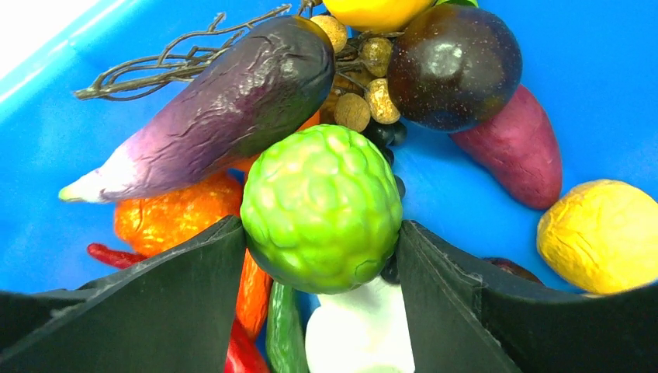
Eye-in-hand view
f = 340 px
spatial distance the pale bumpy round fruit @ <597, 232> to the bumpy green round fruit @ <320, 210>	6 in
farther target (the pale bumpy round fruit @ <597, 232>, the bumpy green round fruit @ <320, 210>)	the pale bumpy round fruit
